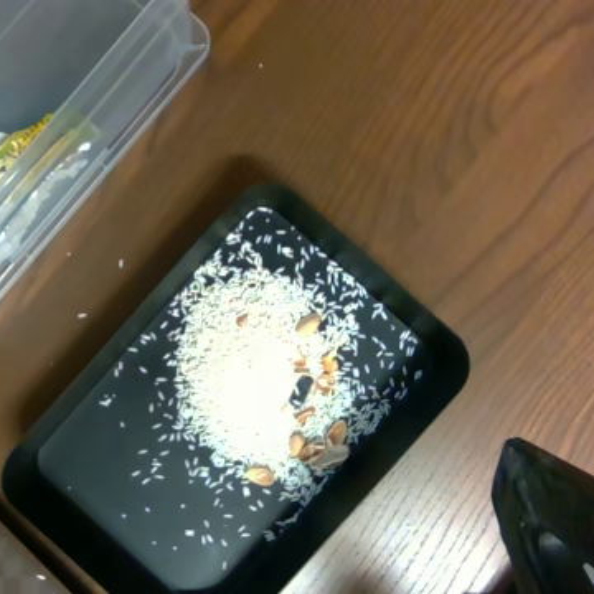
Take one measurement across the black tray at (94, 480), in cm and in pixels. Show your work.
True size ≈ 20.0 cm
Edges: (125, 323), (344, 519)
Apparent size = √((344 - 125)² + (519 - 323)²) = 294 px
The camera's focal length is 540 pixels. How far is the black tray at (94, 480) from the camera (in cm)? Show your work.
Distance from the camera = focal length · true size / apparent size = 540 · 20.0 / 294 = 36.7 cm
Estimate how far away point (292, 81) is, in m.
0.38
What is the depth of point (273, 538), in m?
0.37
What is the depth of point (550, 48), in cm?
37.6
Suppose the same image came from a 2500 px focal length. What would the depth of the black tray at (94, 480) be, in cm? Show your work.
Distance from the camera = focal length · true size / apparent size = 2500 · 20.0 / 294 = 170.1 cm
